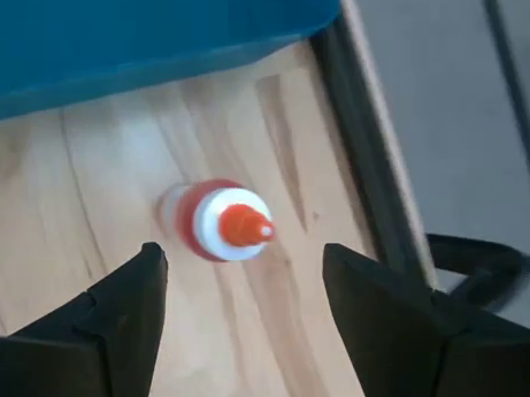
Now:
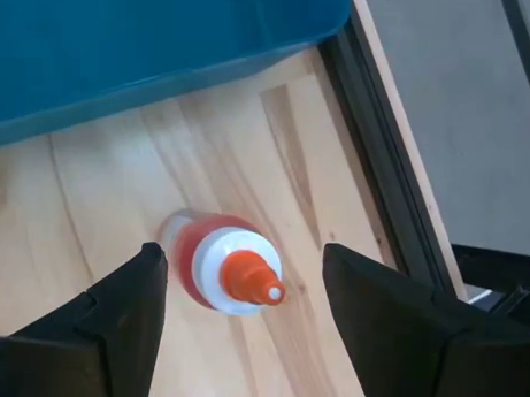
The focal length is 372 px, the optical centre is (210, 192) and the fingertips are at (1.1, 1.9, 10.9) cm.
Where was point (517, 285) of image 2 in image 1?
[478, 268]
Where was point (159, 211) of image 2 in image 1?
[159, 183]
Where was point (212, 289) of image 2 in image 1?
[211, 237]
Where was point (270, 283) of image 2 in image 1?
[262, 223]
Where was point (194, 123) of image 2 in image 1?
[194, 107]
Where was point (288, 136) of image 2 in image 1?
[279, 125]
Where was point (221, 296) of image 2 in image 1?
[218, 243]
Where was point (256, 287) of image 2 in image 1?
[250, 228]
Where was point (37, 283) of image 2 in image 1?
[44, 245]
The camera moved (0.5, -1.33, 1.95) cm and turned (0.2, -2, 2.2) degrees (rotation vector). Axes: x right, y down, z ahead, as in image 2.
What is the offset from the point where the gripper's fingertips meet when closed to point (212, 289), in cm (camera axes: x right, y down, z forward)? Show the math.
Same point in image 1: (211, 237)
Lens distortion: small
With the camera's turn undone = (211, 237) rotated by (-0.2, 2, -2.2) degrees = (226, 238)
Disparity in y = 238 - 289 = -51 px
Pixels from centre = 238 - 192 = 46 px
Depth = (focal length × move down - pixels from centre × move ahead) / disparity = (372 × (-1.33) - 46 × 1.95) / (-51) = (-494.76 - 89.7) / (-51) = -584.46 / (-51) = 11.5 cm
Right of the camera = (x - centre x) × depth / focal length = (212 - 210) × 11.5 / 372 = 0.1 cm
Down from the camera = (y - centre y) × depth / focal length = (289 - 192) × 11.5 / 372 = 3.0 cm
From the fingertips = (right, down, depth) - fingertips = (0.1, 3.0, 11.5) - (1.1, 1.9, 10.9) = (-1.0, 1.1, 0.6) cm
Would the fingertips close on that exact spot? maybe
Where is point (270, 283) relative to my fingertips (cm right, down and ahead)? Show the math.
Same point in image 1: (262, 223)
Lens distortion: small
With the camera's turn undone = (262, 223) rotated by (-0.2, 2, -2.2) degrees = (277, 222)
Disparity in y = 222 - 283 = -61 px
Pixels from centre = 222 - 192 = 30 px
Depth = (focal length × move down - pixels from centre × move ahead) / disparity = (372 × (-1.33) - 30 × 1.95) / (-61) = (-494.76 - 58.5) / (-61) = -553.26 / (-61) = 9.1 cm
Right of the camera = (x - centre x) × depth / focal length = (270 - 210) × 9.1 / 372 = 1.5 cm
Down from the camera = (y - centre y) × depth / focal length = (283 - 192) × 9.1 / 372 = 2.2 cm
From the fingertips = (right, down, depth) - fingertips = (1.5, 2.2, 9.1) - (1.1, 1.9, 10.9) = (0.4, 0.3, -1.8) cm
Would the fingertips close on that exact spot? yes
